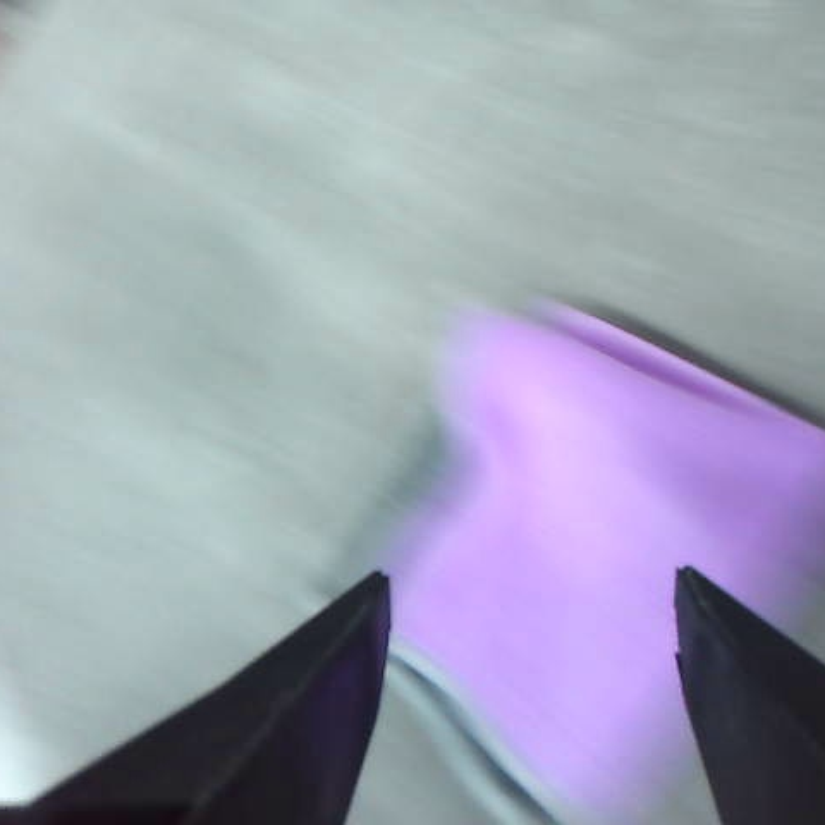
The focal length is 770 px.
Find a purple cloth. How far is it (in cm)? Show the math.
Pixel: (635, 518)
Opposite edges: (495, 754), (689, 363)
Size in pixels = sqrt((689 - 495)^2 + (754 - 363)^2) = 436 px
Physical size: about 12.3 cm
Distance = focal length * physical size / size in pixels = 770 * 12.3 / 436 = 21.7 cm
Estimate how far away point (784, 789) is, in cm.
8.2
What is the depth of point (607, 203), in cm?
26.8
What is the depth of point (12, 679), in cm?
36.0
